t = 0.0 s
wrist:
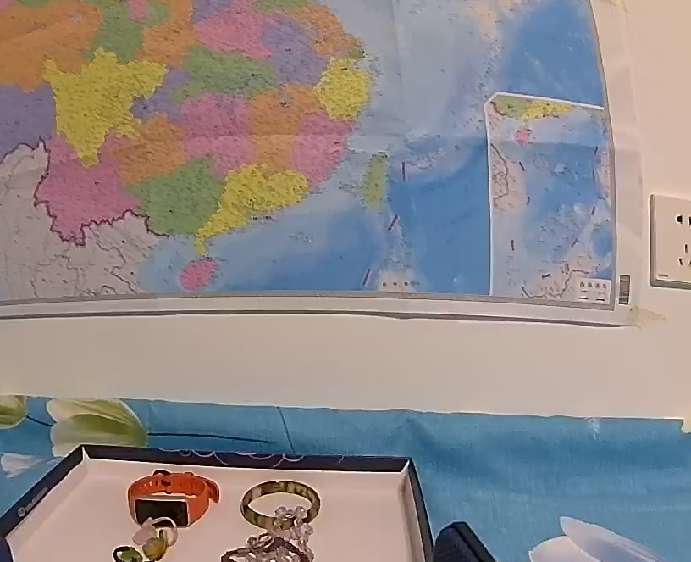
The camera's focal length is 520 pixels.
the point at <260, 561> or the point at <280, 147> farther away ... The point at <280, 147>.
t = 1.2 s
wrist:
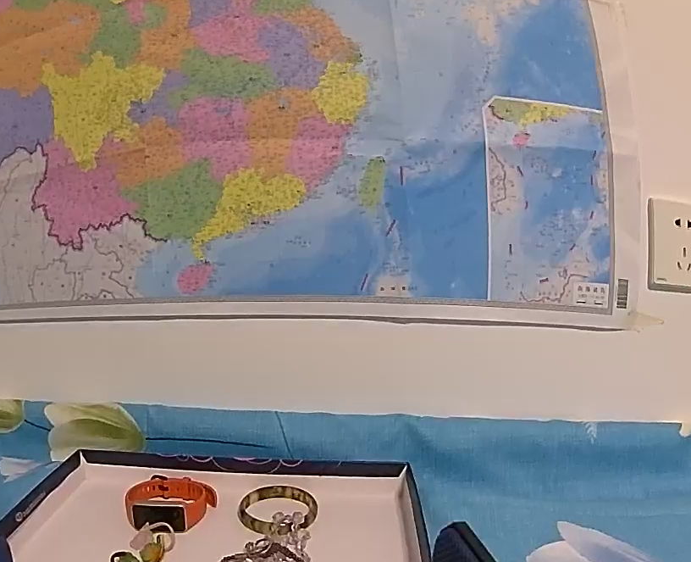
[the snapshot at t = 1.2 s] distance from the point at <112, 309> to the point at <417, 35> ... 40.7 cm.
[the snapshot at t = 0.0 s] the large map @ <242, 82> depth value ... 45.9 cm.
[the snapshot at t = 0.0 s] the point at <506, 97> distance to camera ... 45.5 cm.
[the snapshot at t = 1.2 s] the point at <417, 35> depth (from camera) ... 45.1 cm.
